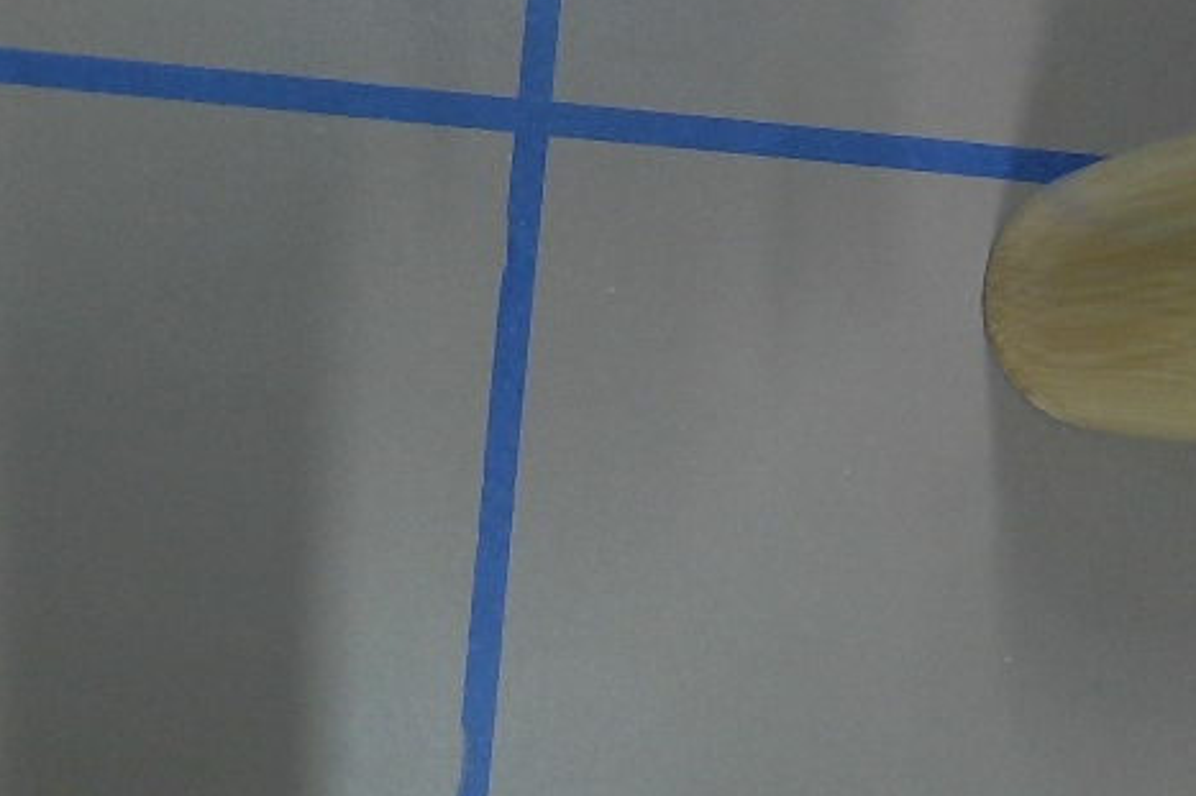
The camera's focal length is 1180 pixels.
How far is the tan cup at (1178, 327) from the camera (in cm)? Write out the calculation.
Actual span ~ 7.2 cm
Opposite edges: (1178, 139), (1178, 436)
Span in pixels = 436 - 139 = 297 px
Distance from the camera = focal length * actual span / span in pixels = 1180 * 7.2 / 297 = 28.6 cm
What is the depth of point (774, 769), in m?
0.361
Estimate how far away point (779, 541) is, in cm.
35.9
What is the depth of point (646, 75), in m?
0.351
